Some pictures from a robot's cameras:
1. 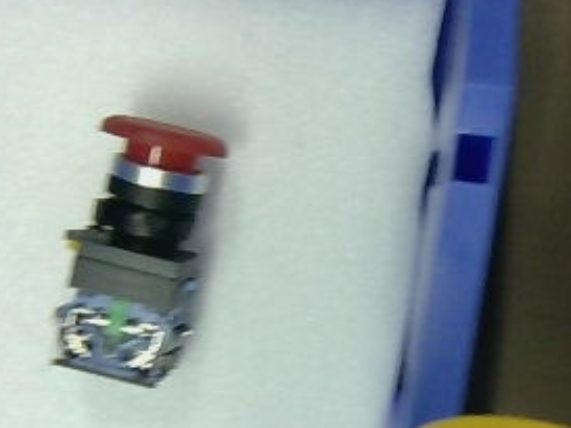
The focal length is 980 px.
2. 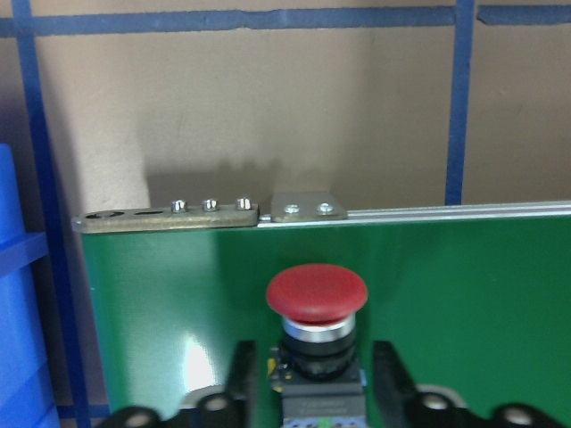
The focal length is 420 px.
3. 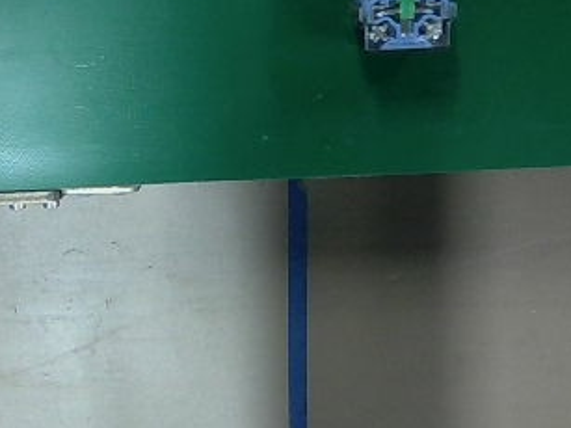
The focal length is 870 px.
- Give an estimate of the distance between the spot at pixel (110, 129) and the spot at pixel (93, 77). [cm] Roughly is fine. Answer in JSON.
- {"answer_cm": 2}
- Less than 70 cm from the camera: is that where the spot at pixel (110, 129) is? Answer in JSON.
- {"answer": true}
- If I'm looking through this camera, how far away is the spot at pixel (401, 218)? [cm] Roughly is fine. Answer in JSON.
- {"answer_cm": 46}
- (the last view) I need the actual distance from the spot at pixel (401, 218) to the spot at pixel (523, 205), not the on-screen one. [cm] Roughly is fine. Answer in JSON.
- {"answer_cm": 6}
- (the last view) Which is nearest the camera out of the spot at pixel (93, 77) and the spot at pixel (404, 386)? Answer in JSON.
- {"answer": "spot at pixel (93, 77)"}
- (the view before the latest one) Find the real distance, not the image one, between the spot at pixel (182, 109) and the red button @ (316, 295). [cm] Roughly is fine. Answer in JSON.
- {"answer_cm": 14}
